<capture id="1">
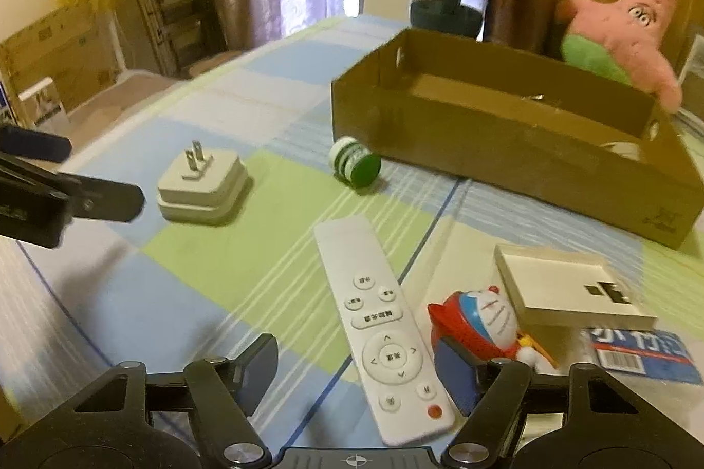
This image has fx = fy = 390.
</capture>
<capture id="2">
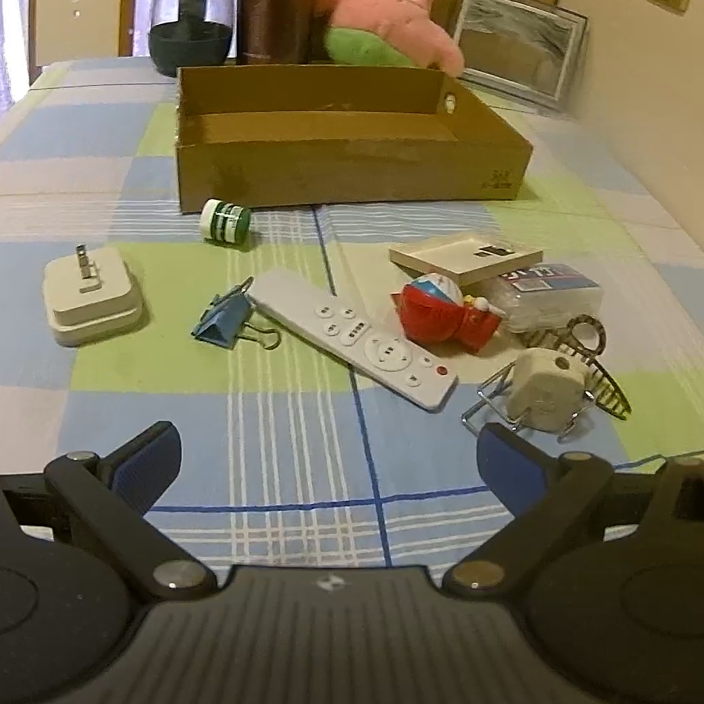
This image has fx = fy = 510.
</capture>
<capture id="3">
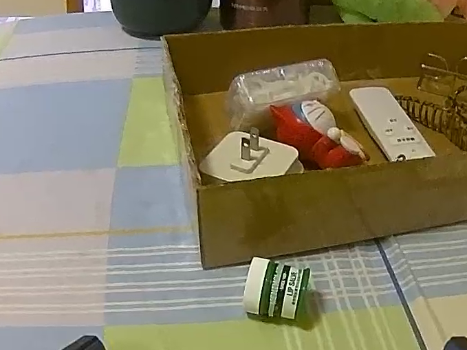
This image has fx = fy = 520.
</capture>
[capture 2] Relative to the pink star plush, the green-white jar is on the left in the image.
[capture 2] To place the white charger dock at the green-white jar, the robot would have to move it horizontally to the right in the image.
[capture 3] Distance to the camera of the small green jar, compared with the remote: closer.
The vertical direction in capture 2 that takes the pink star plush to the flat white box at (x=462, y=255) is down.
